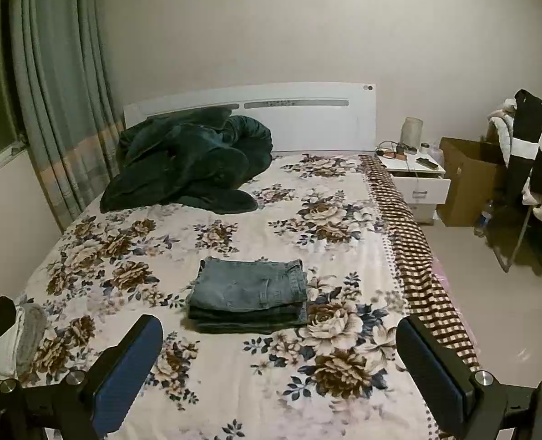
**Which of the spot at pixel (x=179, y=329) or the spot at pixel (x=329, y=404) is the shorter distance from the camera?**
the spot at pixel (x=329, y=404)

**Is the separation between the spot at pixel (x=60, y=309) and the camera under 2000 mm?**
yep

**Is the spot at pixel (x=381, y=165) at less than 1000 mm from the camera?**
nope

**Which one is deeper in the image, the spot at pixel (x=295, y=307) or the spot at pixel (x=151, y=259)?**
the spot at pixel (x=151, y=259)

**What is the depth value of the spot at pixel (x=82, y=356) in mm? A rough figure will do.**
666 mm

**What is the direct line distance between the spot at pixel (x=151, y=259) and the spot at pixel (x=381, y=165) in mm? A rough figure will do.**
1410 mm

